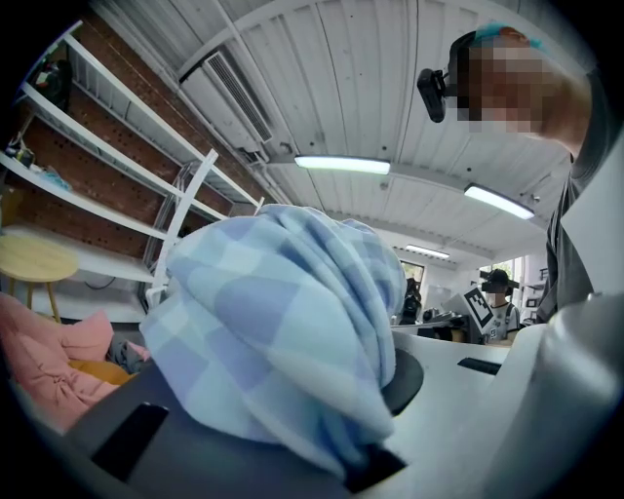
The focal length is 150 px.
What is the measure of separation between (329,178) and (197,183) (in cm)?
215.0

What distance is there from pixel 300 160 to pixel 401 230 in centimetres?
289.0

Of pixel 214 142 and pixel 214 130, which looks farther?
pixel 214 142

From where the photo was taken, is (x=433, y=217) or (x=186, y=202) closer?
(x=186, y=202)

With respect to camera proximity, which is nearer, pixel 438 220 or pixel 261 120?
pixel 261 120

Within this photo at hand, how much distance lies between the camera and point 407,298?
2121 millimetres

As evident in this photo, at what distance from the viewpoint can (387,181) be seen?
2.160m

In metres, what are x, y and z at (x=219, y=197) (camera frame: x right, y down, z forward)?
(-1.522, -0.830, 2.042)

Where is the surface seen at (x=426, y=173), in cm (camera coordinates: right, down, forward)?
(146.4, -99.8, 155.3)

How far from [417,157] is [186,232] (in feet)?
9.775

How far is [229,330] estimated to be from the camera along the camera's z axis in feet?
0.160

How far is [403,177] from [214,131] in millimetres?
2620

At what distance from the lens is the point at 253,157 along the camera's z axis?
209.2 centimetres

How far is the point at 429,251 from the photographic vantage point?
3327 mm

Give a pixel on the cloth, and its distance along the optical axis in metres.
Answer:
(283,330), 0.046 metres

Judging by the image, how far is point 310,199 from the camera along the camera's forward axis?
362.4cm

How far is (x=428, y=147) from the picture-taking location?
50.77 inches

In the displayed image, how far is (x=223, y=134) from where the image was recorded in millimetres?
1576
